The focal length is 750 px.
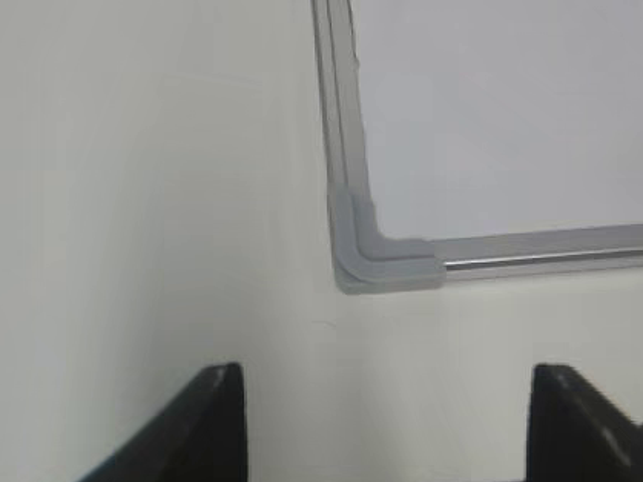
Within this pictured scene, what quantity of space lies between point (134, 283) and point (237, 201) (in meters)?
0.058

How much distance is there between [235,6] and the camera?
15.32 inches

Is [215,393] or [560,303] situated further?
[560,303]

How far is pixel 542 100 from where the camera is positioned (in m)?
0.364

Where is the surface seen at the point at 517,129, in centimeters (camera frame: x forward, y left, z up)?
(35.8, -9.5, 5.4)

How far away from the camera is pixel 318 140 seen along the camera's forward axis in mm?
361

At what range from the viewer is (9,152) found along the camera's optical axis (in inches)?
14.28

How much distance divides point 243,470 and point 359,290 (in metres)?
0.218

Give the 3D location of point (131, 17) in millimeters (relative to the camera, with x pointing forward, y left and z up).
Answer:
(388, 96, 114)

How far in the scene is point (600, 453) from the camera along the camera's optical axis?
88 millimetres

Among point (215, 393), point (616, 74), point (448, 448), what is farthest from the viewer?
point (616, 74)

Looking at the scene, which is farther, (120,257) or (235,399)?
(120,257)

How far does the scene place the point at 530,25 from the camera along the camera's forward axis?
0.379 metres

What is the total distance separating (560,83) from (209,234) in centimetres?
18.6

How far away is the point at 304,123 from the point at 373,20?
0.224 feet

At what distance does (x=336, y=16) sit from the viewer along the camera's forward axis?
38.4cm

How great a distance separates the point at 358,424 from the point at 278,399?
0.114 ft

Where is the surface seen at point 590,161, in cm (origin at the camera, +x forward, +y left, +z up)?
(35.1, -12.7, 3.7)

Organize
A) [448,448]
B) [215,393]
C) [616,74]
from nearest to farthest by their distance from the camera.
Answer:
1. [215,393]
2. [448,448]
3. [616,74]

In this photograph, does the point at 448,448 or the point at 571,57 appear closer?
the point at 448,448

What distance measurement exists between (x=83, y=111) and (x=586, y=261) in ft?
0.810

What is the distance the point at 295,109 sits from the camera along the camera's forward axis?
1.205 feet

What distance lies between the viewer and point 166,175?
35.6 cm
